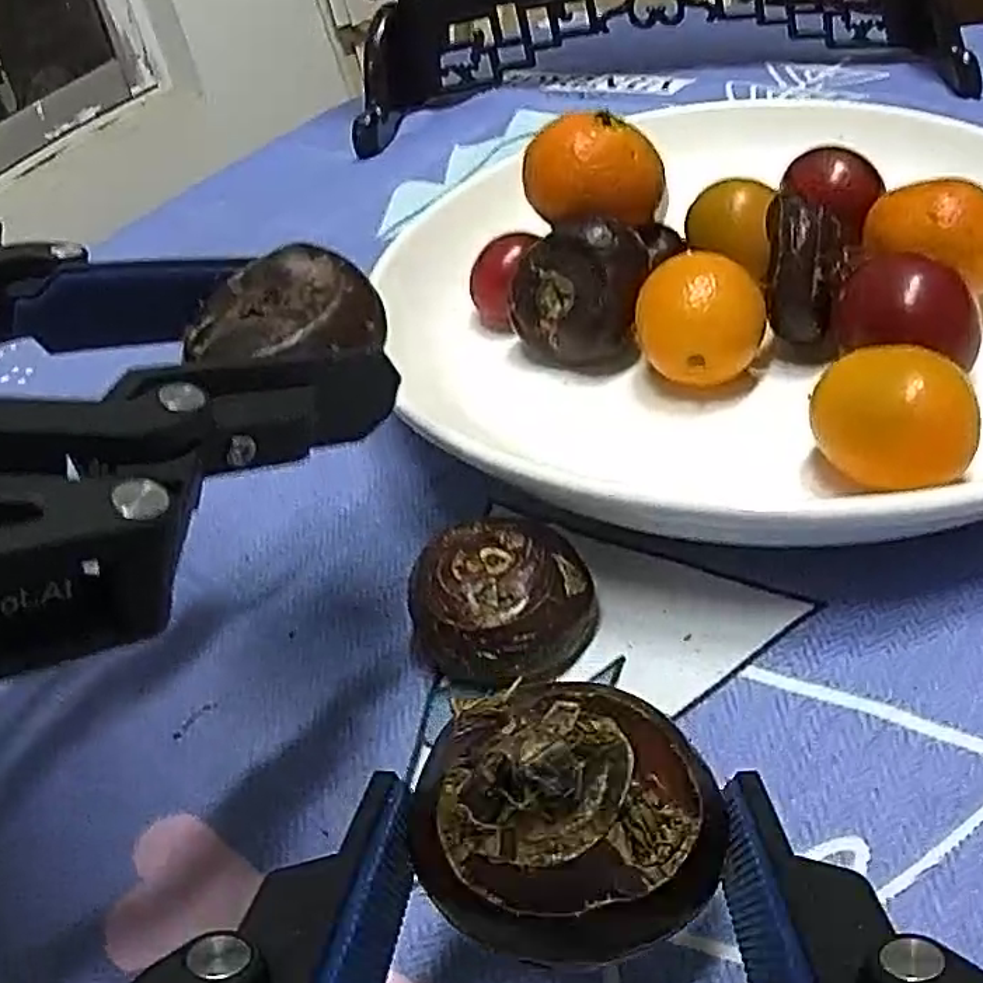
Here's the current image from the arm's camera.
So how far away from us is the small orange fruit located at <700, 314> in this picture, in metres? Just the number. 0.217
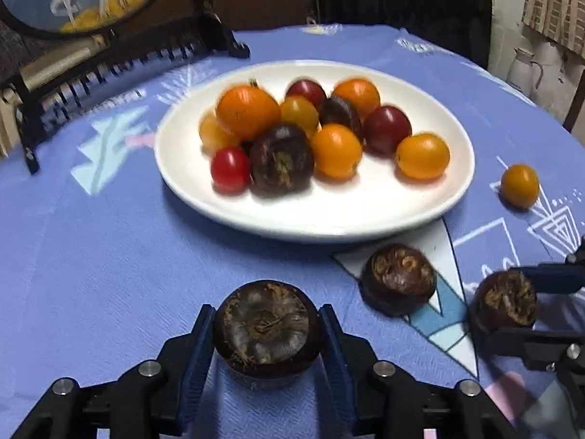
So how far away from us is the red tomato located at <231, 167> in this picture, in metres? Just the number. 0.186
